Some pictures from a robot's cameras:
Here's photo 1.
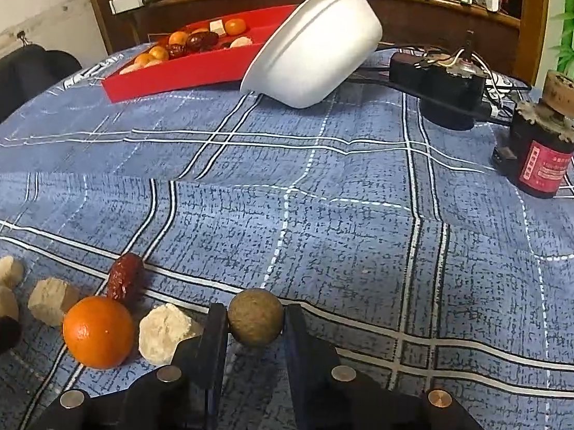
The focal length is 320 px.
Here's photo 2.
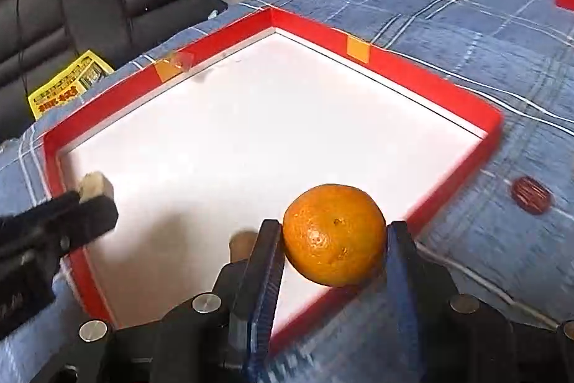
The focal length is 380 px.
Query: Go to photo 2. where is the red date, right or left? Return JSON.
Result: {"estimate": "right"}
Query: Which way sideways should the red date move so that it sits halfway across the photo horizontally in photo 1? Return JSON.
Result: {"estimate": "right"}
